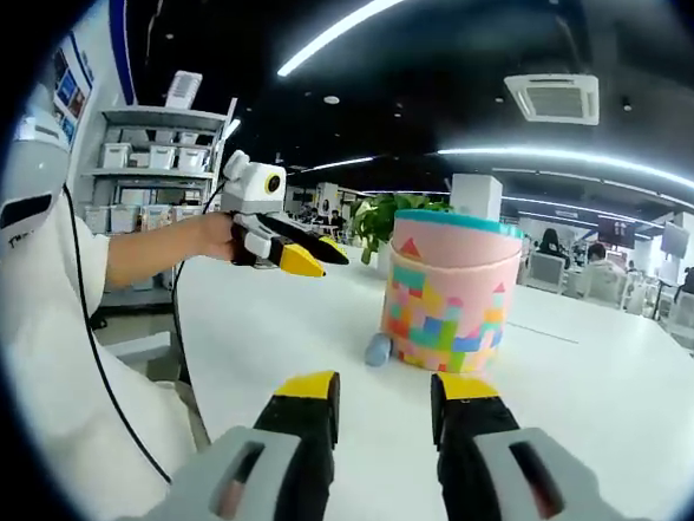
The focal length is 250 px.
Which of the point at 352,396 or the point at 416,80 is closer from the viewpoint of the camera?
the point at 352,396

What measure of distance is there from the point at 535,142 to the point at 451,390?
4.148 metres

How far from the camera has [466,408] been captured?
75mm

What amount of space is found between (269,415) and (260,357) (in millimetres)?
243

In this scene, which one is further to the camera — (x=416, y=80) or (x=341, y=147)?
(x=341, y=147)

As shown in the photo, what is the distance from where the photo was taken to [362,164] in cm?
543.4

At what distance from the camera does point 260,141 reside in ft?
16.227

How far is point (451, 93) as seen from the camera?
7.479ft

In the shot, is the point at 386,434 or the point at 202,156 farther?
the point at 202,156

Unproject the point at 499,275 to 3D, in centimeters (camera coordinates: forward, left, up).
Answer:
(25.7, -18.3, -1.8)

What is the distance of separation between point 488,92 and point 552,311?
2680mm

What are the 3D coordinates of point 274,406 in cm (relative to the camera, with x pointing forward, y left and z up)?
(7.6, 2.8, -5.3)

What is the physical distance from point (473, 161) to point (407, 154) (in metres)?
1.396

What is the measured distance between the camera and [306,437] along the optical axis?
0.062 metres

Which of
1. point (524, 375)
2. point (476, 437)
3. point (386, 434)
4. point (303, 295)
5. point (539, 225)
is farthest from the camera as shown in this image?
point (539, 225)

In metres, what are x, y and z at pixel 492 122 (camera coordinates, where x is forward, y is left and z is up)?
(2.579, -1.937, 1.930)

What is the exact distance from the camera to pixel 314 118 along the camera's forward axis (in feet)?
12.203

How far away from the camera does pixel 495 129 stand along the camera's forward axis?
2741 mm

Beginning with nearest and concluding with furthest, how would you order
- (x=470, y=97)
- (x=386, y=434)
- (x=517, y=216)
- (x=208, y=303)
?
(x=386, y=434) < (x=208, y=303) < (x=470, y=97) < (x=517, y=216)

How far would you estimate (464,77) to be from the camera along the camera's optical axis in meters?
1.877

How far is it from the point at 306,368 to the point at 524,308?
2.071ft

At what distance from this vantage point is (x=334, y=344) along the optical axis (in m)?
0.350

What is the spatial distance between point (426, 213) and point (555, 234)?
2.822 metres
